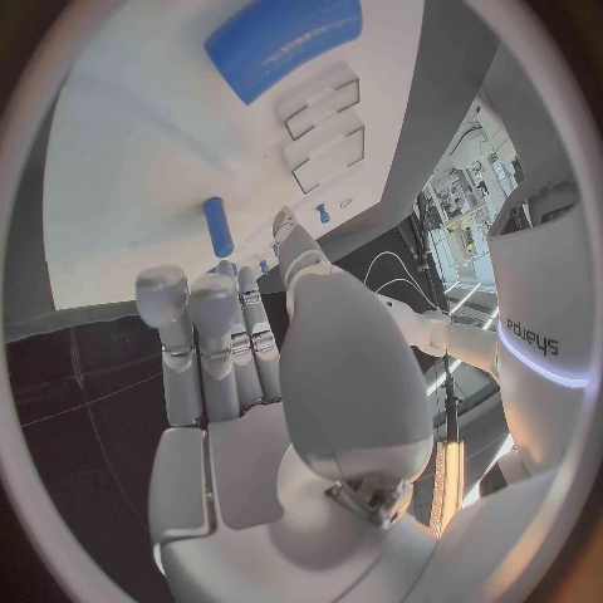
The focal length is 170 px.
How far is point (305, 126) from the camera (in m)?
0.10
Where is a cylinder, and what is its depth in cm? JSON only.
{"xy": [222, 244], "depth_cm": 12.1}
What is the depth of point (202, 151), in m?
0.09
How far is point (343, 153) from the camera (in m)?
0.13
